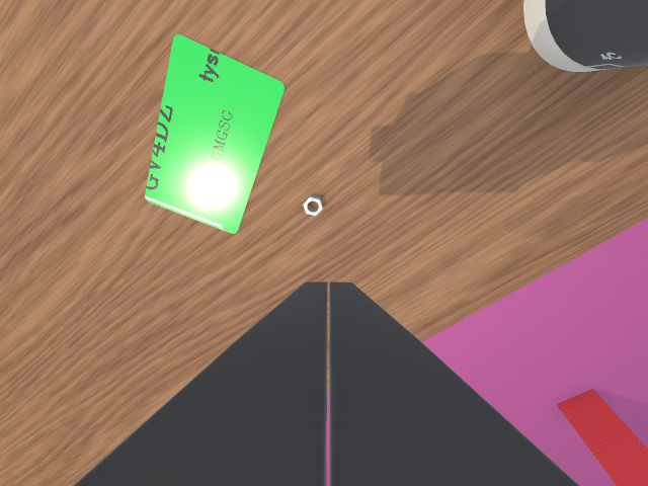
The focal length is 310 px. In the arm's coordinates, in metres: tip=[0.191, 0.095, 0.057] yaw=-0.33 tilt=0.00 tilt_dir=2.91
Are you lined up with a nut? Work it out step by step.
Nut: pixel (311, 211)
Going straight down, the gripper lands at: (329, 218)
Offset right in the image ≈ -0.010 m
Offset up in the image ≈ 0.005 m
Image right, in the arm's axes = (cos(yaw), sin(yaw)) = (cos(-0.33), sin(-0.33)) = (0.946, -0.324)
Image up, in the arm's axes = (-sin(yaw), cos(yaw)) = (0.324, 0.946)
Move = offset right · image right + offset up · image up = -0.010 · (0.946, -0.324) + 0.005 · (0.324, 0.946) = (-0.008, 0.008) m
Target = tip + move = (0.191, 0.095) + (-0.008, 0.008) = (0.183, 0.103) m
Length of the move = √((-0.008)² + 0.008²) = 0.011 m
Lined up (within 0.02 m)? 0.011 < 0.02, so yes
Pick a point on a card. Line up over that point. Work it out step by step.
Card: pixel (211, 135)
Going straight down, the gripper lands at: (329, 218)
Offset right in the image ≈ -0.061 m
Offset up in the image ≈ 0.045 m
Image right, in the arm's axes = (cos(yaw), sin(yaw)) = (cos(-0.33), sin(-0.33)) = (0.946, -0.324)
Image up, in the arm's axes = (-sin(yaw), cos(yaw)) = (0.324, 0.946)
Move = offset right · image right + offset up · image up = -0.061 · (0.946, -0.324) + 0.045 · (0.324, 0.946) = (-0.043, 0.062) m
Target = tip + move = (0.191, 0.095) + (-0.043, 0.062) = (0.148, 0.157) m
Length of the move = √((-0.043)² + 0.062²) = 0.075 m
Lined up to begin with (within 0.02 m)? 0.075 ≥ 0.02, so no
